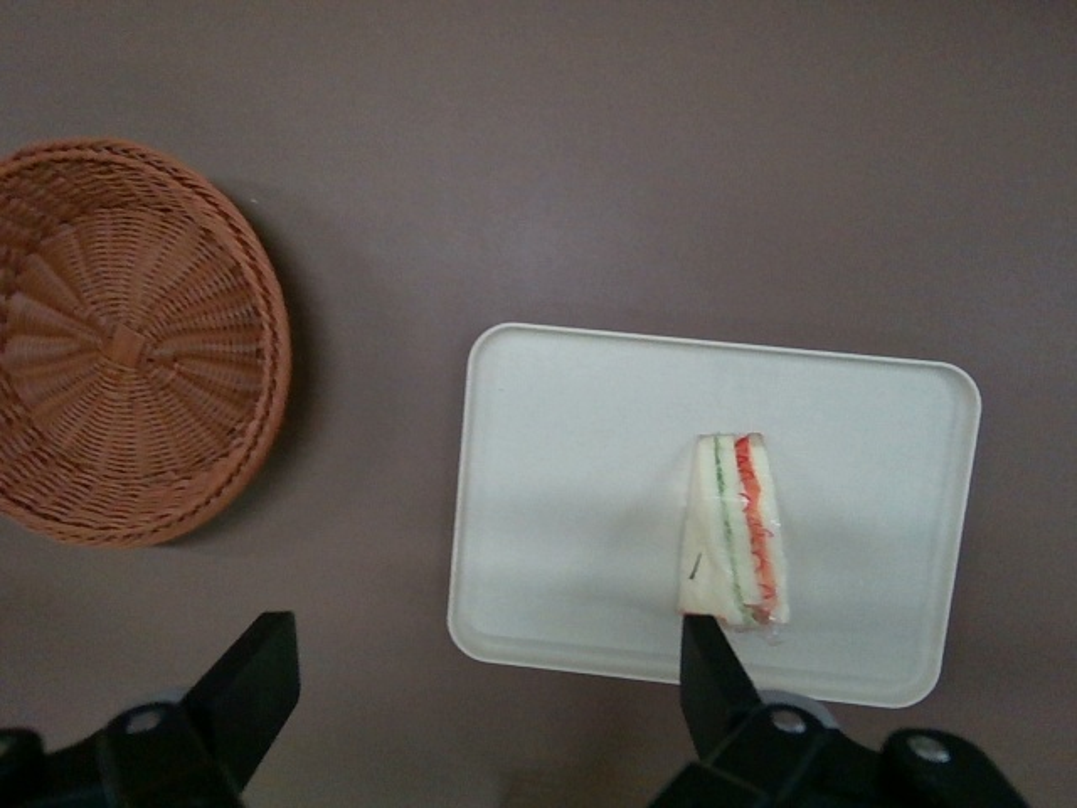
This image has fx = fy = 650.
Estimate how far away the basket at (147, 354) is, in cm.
46.0
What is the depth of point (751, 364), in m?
0.489
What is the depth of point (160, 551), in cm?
53.4
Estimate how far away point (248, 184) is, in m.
0.504
